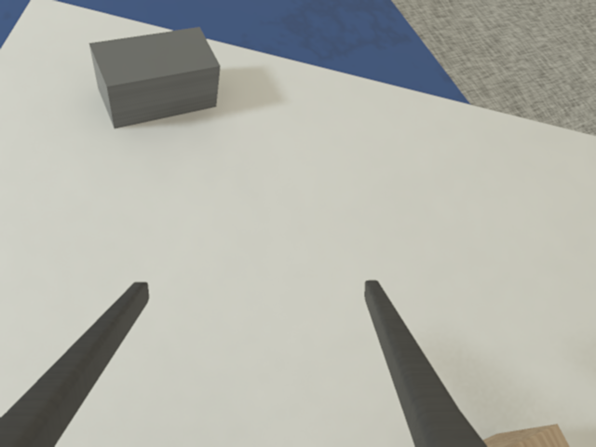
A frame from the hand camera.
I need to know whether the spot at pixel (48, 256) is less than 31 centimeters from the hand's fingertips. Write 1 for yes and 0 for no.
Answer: 1
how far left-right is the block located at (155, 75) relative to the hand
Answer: Left by 6.2 centimeters
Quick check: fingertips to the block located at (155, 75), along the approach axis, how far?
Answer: 13.9 centimeters
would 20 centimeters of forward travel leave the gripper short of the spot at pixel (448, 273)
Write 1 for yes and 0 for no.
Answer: 0
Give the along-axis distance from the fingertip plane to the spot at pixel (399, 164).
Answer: 17.6 centimeters
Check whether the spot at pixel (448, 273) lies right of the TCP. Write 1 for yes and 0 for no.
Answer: 1
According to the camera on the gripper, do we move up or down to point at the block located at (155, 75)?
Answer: Up
